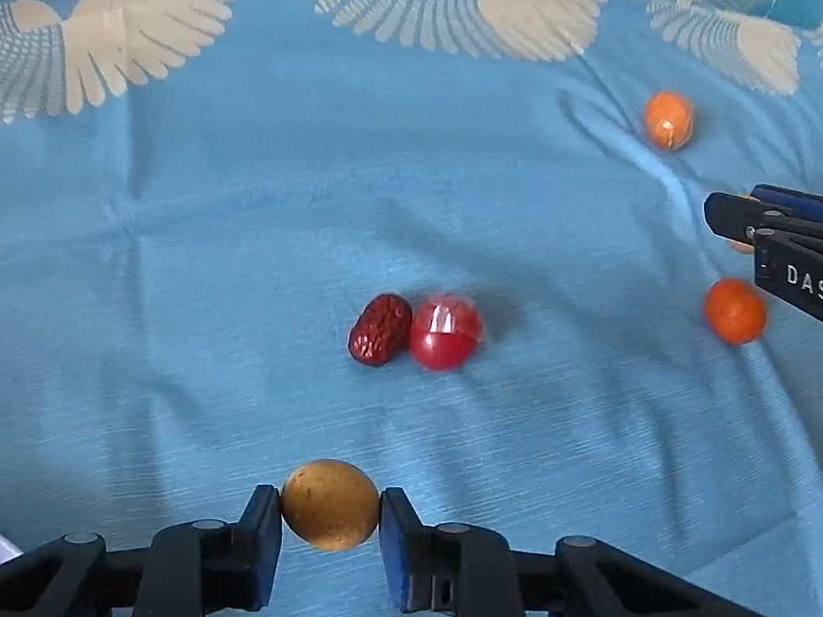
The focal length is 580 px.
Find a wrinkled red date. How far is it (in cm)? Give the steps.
Location: (379, 331)
Edge pixels: (362, 364), (404, 298)
Apparent size = √((404 - 362)² + (364 - 298)²) = 78 px
Real size ≈ 3.3 cm
Depth = focal length · real size / apparent size = 580 · 3.3 / 78 = 24.5 cm
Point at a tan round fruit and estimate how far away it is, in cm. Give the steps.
Location: (332, 504)
Edge pixels: (328, 460), (332, 551)
Apparent size = √((332 - 328)² + (551 - 460)²) = 91 px
Real size ≈ 2.3 cm
Depth = focal length · real size / apparent size = 580 · 2.3 / 91 = 14.7 cm
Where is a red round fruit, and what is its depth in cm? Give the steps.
Location: (446, 335)
Edge pixels: (430, 369), (460, 298)
Apparent size = √((460 - 430)² + (369 - 298)²) = 77 px
Real size ≈ 3.2 cm
Depth = focal length · real size / apparent size = 580 · 3.2 / 77 = 24.1 cm
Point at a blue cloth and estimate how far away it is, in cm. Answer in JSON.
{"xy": [116, 323], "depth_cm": 25.0}
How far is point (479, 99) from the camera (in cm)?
33.0
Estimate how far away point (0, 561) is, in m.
0.179
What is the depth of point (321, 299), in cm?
26.1
